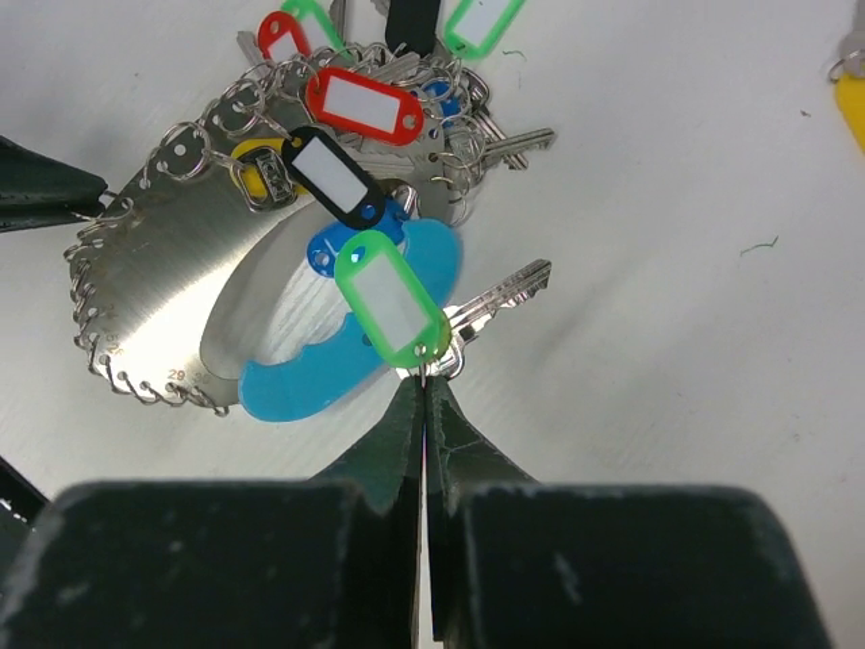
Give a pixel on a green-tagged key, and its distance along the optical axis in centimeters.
x=392, y=303, 15 centimetres
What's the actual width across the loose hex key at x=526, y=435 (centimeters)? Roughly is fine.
I don't see the loose hex key anywhere in the frame.
